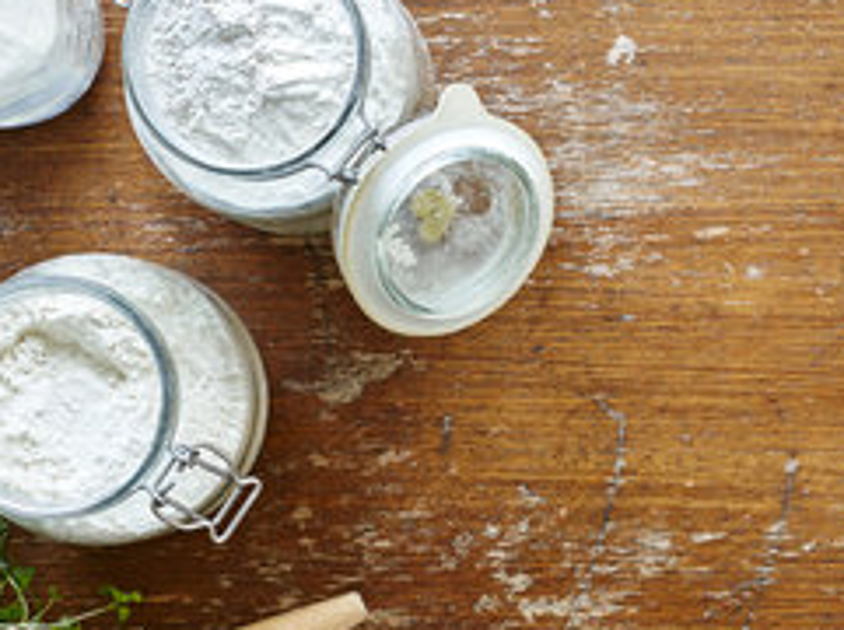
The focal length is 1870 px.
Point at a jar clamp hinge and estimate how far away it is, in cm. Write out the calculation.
Position in the image: (225, 491)
Opposite edges: (159, 477), (250, 505)
Span in the image = √((250 − 159)² + (505 − 477)²) = 95 px
Physical span ≈ 4.2 cm
Depth = focal length × physical span ÷ span in the image = 1870 × 4.2 ÷ 95 = 82.7 cm
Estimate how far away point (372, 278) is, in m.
0.731
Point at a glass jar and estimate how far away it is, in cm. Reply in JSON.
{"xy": [323, 120], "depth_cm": 72.7}
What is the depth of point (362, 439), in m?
0.826
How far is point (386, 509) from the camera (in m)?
0.829
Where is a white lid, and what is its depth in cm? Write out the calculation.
Position in the image: (446, 218)
Opposite edges: (379, 323), (506, 124)
Span in the image = √((506 − 379)² + (323 − 124)²) = 236 px
Physical span ≈ 9.4 cm
Depth = focal length × physical span ÷ span in the image = 1870 × 9.4 ÷ 236 = 74.5 cm
